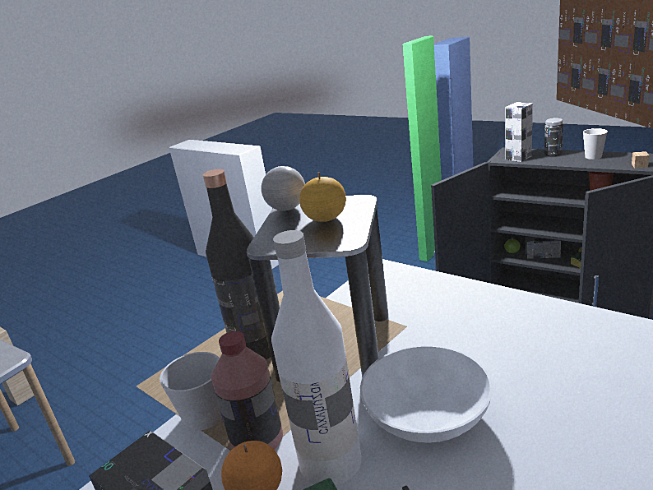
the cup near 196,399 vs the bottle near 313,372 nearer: bottle
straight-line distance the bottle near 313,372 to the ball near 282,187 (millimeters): 321
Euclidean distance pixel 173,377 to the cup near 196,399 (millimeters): 66
